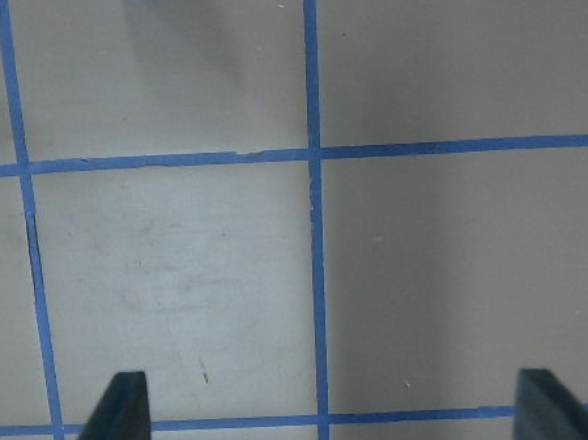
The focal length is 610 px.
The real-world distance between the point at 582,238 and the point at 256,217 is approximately 270 millimetres.
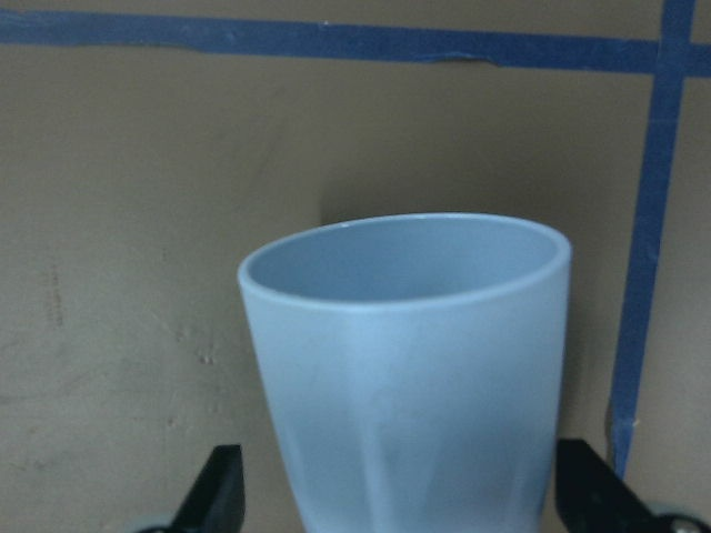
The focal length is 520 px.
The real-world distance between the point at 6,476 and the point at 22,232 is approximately 86 millimetres.
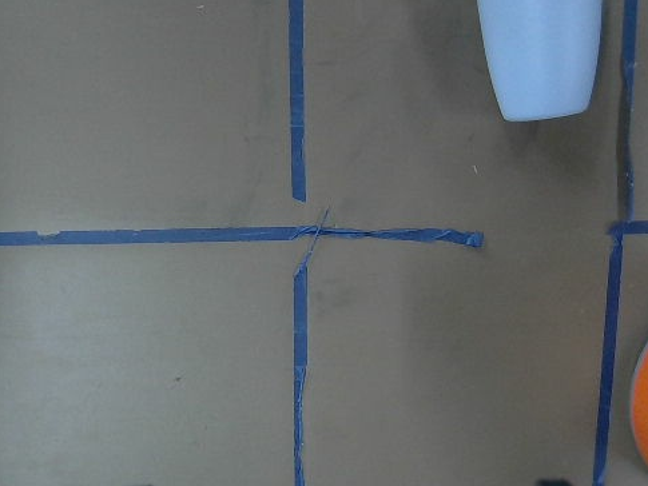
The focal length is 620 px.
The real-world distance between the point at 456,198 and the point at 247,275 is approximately 162 millimetres.
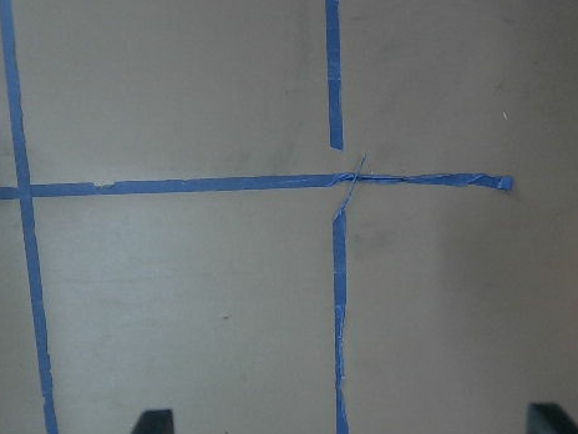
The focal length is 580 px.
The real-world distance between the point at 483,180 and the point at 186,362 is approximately 277 millimetres.
